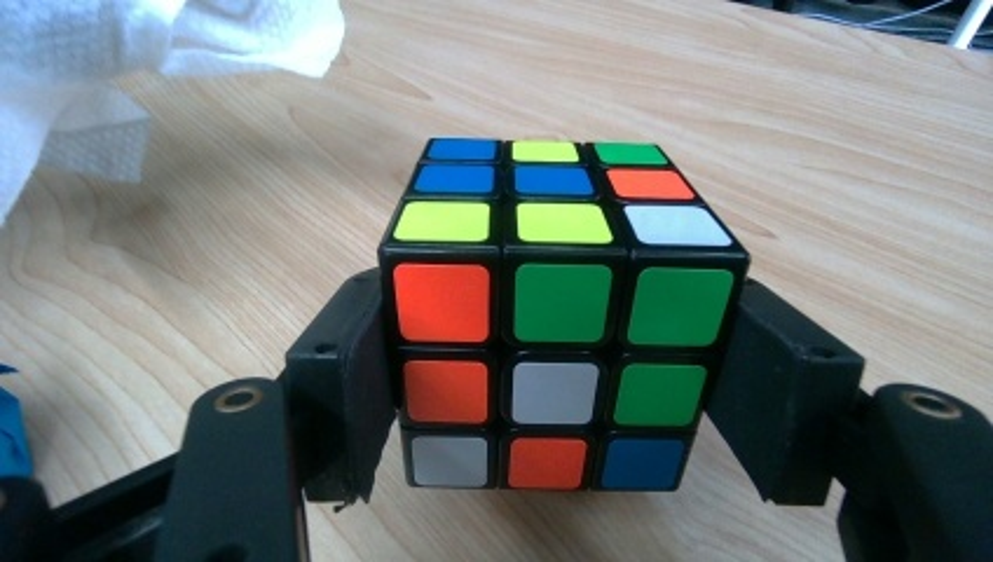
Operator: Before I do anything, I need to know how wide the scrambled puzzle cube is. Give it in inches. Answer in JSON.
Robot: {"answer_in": 2}
